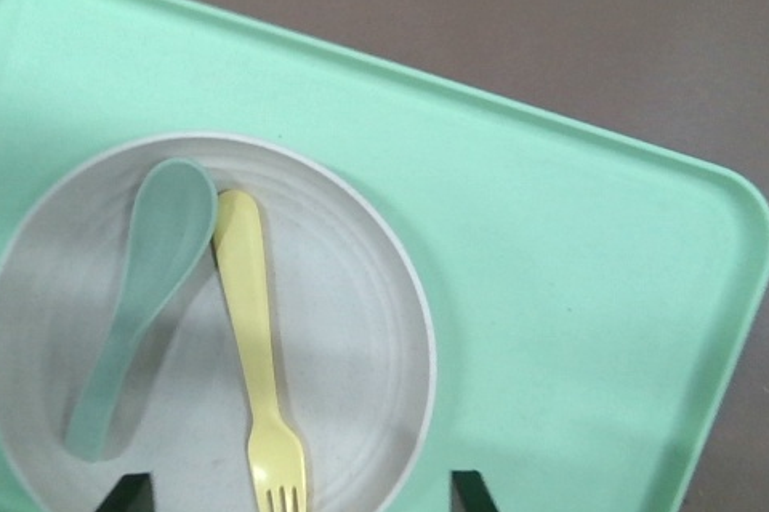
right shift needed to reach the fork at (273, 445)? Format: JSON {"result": false}
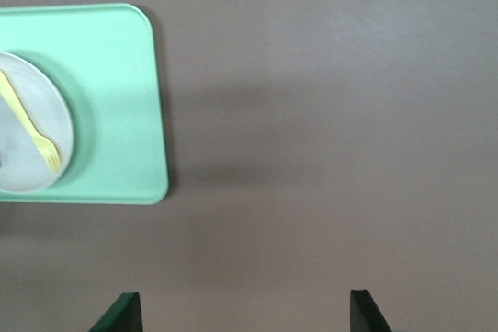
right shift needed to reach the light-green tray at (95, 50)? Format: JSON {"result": false}
